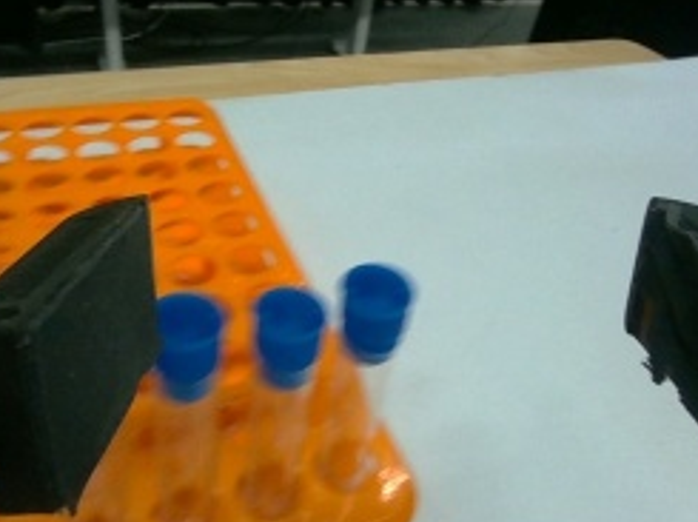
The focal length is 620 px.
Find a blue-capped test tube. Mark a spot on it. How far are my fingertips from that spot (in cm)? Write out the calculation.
Where the fingertips would meet: pixel (389, 253), depth ≈ 11.4 cm
Blue-capped test tube: pixel (289, 306), depth ≈ 13.4 cm
Ahead = object depth - fingertip depth = 13.4 - 11.4 = 2.0 cm
Right of the fingertips ≈ -2.0 cm
Down from the fingertips ≈ 1.3 cm
Distance = sqrt(ahead^2 + right^2 + down^2) = sqrt(2.0^2 + (-2.0)^2 + 1.3^2) = 3.1 cm
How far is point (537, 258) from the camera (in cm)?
34.5
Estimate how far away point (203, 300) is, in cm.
12.8
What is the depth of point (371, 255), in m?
0.326
